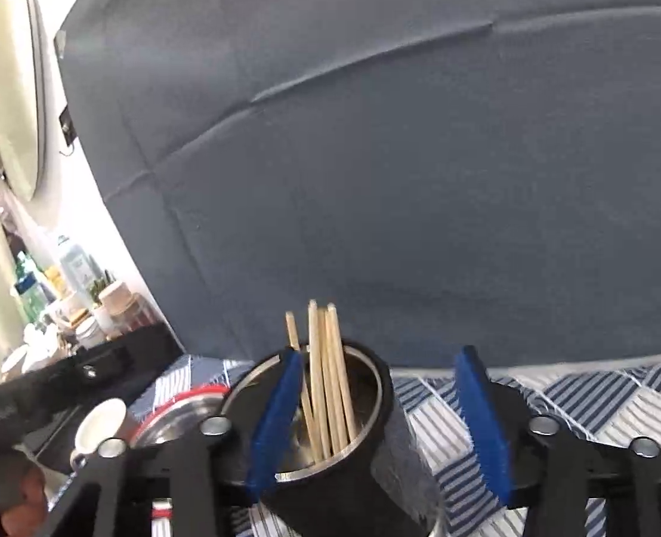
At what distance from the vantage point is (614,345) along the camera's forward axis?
0.859 ft

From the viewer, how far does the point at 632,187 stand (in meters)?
0.192

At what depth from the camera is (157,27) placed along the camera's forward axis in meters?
0.299

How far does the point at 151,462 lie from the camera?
71 millimetres

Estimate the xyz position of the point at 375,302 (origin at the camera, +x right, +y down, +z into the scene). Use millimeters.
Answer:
(44, 34, 358)

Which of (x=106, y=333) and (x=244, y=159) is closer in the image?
(x=244, y=159)

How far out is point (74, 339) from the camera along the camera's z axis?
25.56 inches

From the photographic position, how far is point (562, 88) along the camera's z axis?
18.4cm

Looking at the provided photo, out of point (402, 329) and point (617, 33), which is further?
point (402, 329)

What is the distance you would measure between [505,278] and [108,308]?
2.003ft

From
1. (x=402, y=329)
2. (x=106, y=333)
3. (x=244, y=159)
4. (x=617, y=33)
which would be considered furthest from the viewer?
(x=106, y=333)

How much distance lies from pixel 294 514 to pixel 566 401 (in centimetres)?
25.9

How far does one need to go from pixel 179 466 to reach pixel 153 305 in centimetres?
60.8

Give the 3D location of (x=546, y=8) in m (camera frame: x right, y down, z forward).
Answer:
(0.132, -0.168, 0.160)

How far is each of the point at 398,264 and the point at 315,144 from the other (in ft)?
0.414

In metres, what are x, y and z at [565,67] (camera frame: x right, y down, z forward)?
(0.148, -0.132, 0.175)

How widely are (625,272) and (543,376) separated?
0.134m

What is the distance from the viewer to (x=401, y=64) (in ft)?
0.744

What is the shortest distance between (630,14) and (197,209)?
0.447 metres

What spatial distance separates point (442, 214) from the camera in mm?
276

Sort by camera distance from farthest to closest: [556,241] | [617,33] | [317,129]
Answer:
1. [317,129]
2. [556,241]
3. [617,33]

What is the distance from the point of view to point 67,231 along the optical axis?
63.8cm

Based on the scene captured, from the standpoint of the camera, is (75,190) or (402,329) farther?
(75,190)
